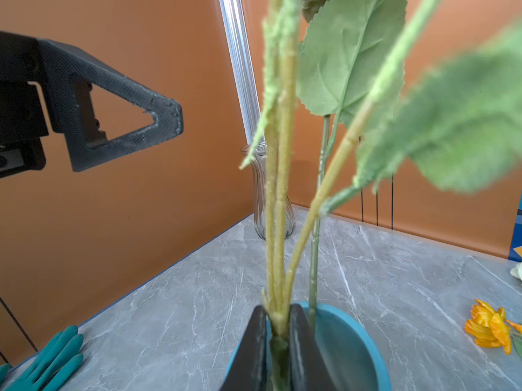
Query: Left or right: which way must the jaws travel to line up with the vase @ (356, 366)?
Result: The vase @ (356, 366) is positioned to the gripper's right.
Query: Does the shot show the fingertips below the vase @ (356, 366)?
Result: No.
